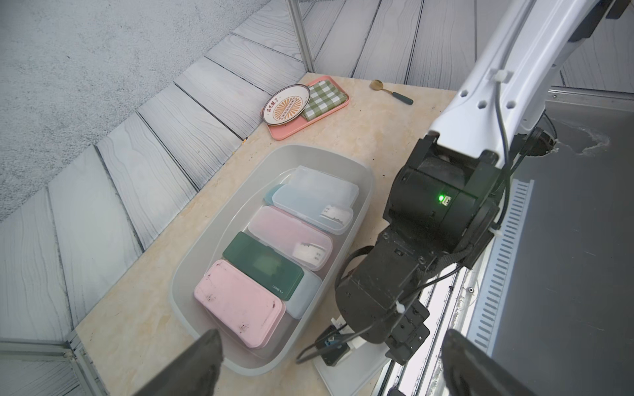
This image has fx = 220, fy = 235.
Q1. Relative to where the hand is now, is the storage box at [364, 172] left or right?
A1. right

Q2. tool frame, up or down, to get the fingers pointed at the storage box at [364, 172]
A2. down

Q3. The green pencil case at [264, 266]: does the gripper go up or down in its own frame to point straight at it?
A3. down

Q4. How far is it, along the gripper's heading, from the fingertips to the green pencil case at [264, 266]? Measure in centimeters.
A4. 30.1cm

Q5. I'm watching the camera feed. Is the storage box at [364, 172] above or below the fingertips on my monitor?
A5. above

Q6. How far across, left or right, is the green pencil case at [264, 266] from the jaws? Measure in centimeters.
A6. 12.2cm to the left

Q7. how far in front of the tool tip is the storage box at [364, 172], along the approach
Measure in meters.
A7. 0.432m

